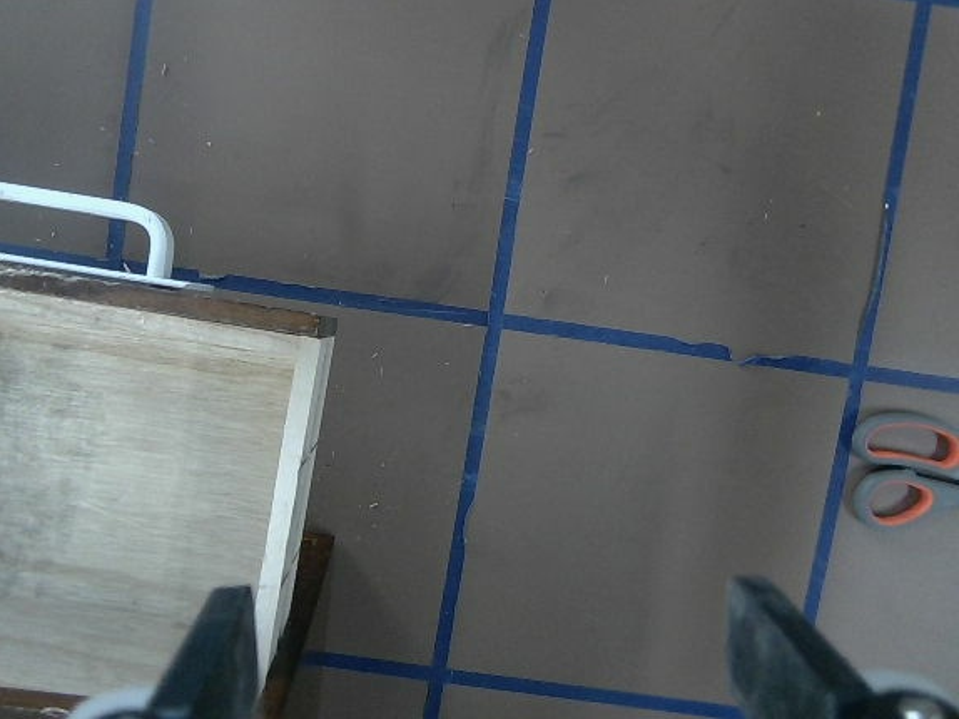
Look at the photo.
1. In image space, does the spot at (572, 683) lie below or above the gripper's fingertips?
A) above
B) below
B) below
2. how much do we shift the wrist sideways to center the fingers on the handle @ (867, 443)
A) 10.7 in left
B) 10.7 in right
B) 10.7 in right
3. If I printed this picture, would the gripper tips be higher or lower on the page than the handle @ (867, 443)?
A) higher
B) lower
B) lower
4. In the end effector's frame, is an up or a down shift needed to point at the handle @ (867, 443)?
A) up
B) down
B) down
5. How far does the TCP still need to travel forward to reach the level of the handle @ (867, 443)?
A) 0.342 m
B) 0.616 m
A) 0.342 m
